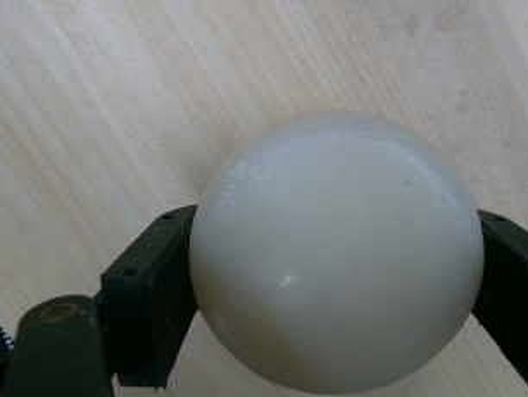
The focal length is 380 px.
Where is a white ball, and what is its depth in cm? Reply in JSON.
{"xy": [335, 239], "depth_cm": 7.4}
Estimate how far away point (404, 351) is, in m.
0.080
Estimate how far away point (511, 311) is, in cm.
7.7
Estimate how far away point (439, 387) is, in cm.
14.3
